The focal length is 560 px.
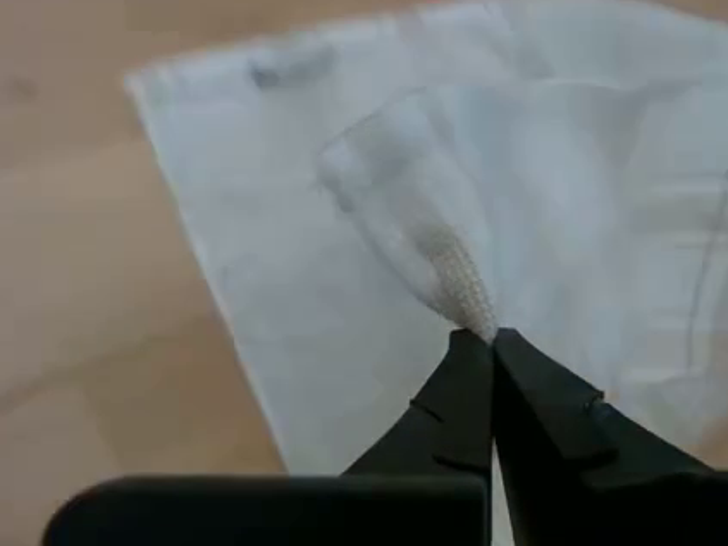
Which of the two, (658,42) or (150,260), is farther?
(658,42)

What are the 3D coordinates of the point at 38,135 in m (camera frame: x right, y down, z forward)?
(-0.143, -0.061, 0.264)

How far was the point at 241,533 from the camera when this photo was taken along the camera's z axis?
37mm

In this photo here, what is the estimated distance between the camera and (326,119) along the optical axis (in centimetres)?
30.9

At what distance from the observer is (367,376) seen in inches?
12.16

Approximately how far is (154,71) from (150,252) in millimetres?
88

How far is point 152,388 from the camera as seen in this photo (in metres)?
0.274

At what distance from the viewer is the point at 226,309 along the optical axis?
11.30 inches

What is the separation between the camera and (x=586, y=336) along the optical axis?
1.135 ft

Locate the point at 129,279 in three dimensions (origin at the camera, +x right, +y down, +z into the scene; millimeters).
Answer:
(-108, 3, 273)

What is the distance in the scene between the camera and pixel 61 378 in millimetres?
263

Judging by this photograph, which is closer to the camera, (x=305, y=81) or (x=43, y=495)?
(x=43, y=495)

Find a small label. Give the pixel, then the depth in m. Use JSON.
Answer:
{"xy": [286, 69], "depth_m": 0.302}

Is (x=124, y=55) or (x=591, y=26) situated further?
(x=591, y=26)

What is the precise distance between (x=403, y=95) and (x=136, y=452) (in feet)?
0.759

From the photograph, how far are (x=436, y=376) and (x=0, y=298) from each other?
241 mm

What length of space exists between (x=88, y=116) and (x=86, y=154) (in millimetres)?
18

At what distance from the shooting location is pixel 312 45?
0.308 m
